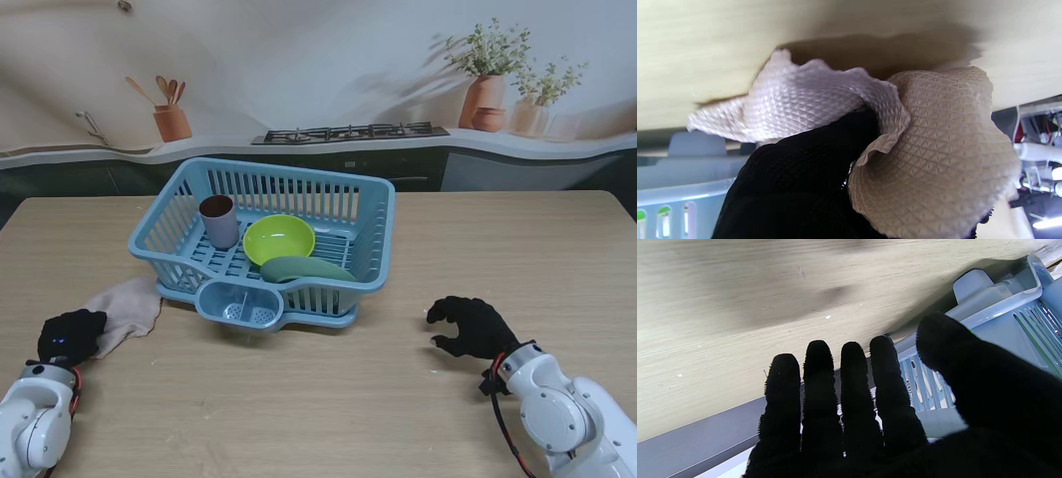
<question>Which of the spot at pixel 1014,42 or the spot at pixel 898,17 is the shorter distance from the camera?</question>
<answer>The spot at pixel 898,17</answer>
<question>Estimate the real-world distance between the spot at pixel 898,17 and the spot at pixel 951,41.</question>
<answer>About 41 mm</answer>
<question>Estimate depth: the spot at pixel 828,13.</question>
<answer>About 64 mm</answer>
